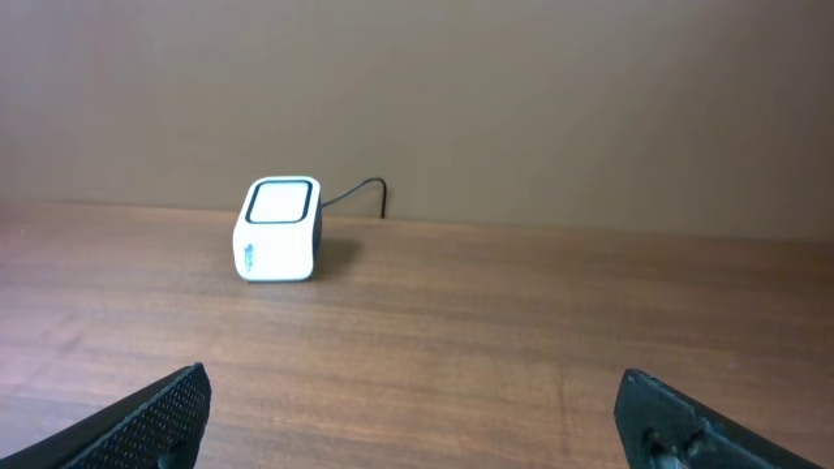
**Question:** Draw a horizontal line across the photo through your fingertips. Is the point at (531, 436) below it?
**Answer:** Yes.

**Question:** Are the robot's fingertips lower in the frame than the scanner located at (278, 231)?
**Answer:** Yes.

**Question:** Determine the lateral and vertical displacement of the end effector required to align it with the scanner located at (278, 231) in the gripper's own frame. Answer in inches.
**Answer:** 6.0 inches left, 4.8 inches down.

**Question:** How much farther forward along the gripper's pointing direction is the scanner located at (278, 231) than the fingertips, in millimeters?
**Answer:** About 355 millimeters.

